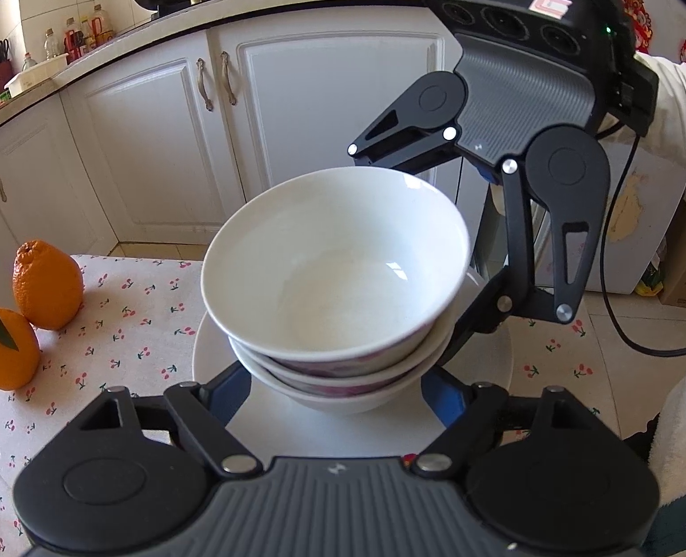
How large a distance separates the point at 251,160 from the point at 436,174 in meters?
0.478

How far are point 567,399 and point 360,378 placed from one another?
6.8 cm

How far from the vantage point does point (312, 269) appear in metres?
0.162

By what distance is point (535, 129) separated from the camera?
0.407 ft

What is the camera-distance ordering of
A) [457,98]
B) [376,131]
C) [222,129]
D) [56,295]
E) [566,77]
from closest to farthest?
[566,77] → [457,98] → [376,131] → [56,295] → [222,129]

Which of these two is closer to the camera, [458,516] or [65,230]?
[458,516]

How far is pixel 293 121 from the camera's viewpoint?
0.727 metres

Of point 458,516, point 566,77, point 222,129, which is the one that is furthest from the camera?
point 222,129

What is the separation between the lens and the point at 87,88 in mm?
651

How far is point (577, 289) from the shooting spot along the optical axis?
108 millimetres

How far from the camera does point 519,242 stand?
0.128 meters

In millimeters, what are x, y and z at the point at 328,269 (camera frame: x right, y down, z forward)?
(-7, -4, 163)

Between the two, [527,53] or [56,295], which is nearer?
[527,53]

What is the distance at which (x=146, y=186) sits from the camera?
0.909 m

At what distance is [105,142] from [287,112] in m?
0.637

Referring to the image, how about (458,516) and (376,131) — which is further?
(376,131)

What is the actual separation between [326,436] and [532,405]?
0.117m

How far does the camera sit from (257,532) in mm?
39

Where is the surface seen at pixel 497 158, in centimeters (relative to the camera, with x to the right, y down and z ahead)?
(7.3, -5.7, 13.6)

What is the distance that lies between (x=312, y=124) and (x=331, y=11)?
28.3cm

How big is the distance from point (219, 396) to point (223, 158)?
84.7cm

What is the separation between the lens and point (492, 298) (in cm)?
13.5

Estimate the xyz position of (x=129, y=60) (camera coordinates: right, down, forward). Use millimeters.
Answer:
(-562, -589, 601)
